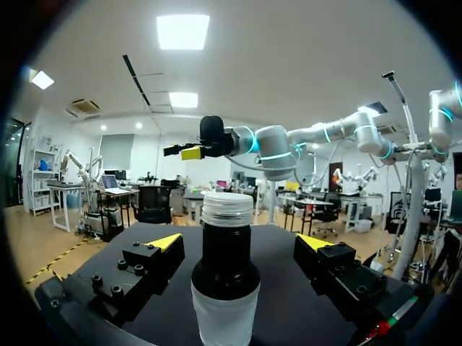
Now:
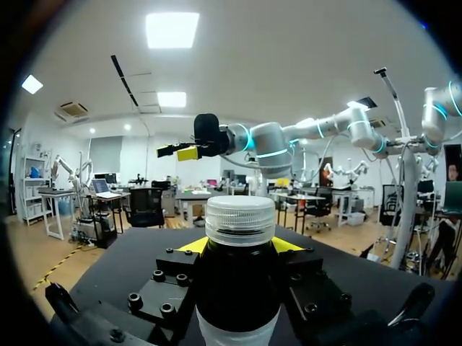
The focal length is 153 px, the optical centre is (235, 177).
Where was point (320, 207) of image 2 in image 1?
[327, 212]
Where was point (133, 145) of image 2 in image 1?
[144, 144]
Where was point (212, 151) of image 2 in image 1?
[215, 151]
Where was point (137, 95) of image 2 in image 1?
[149, 95]
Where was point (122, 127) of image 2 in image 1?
[133, 126]
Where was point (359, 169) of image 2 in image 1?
[368, 175]
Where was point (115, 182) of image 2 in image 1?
[124, 178]
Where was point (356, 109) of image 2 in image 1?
[363, 113]
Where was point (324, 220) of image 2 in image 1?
[331, 225]
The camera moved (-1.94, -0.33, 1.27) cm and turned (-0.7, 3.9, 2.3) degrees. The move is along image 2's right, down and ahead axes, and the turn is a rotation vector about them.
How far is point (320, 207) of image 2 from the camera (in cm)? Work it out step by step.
Same point in image 1: (327, 212)
Lens distortion: too large to triangulate
Depth by eye ≈ 270.7 cm
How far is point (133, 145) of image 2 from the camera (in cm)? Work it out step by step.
Same point in image 1: (144, 144)
Lens distortion: too large to triangulate
Depth by eye ≈ 306.2 cm
